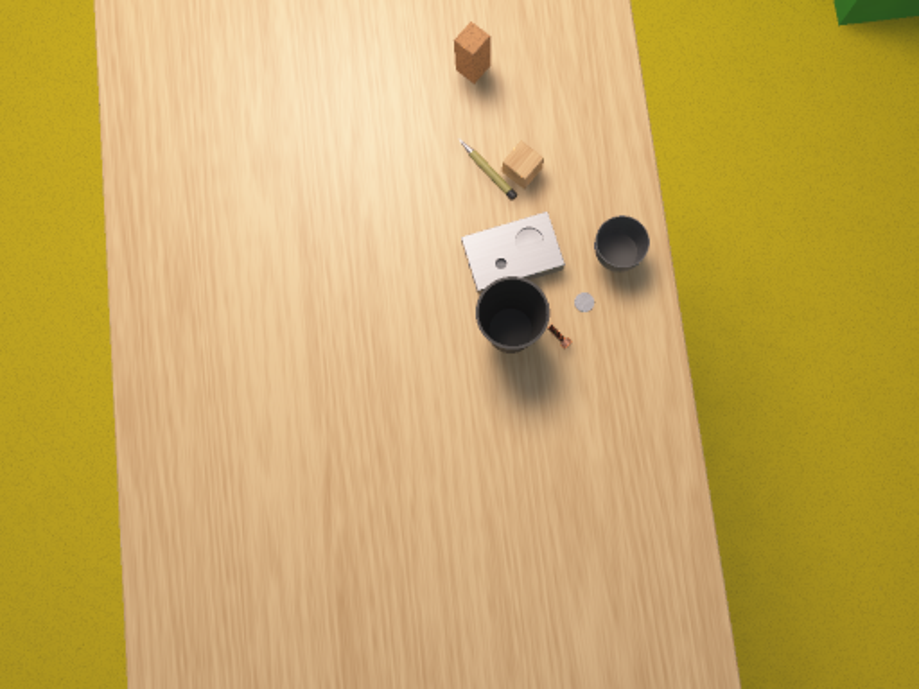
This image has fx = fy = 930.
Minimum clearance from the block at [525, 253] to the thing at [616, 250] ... 3.5 centimeters
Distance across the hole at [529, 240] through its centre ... 3.2 centimeters
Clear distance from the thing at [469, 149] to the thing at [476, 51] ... 7.1 centimeters
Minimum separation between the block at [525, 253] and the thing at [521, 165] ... 3.9 centimeters
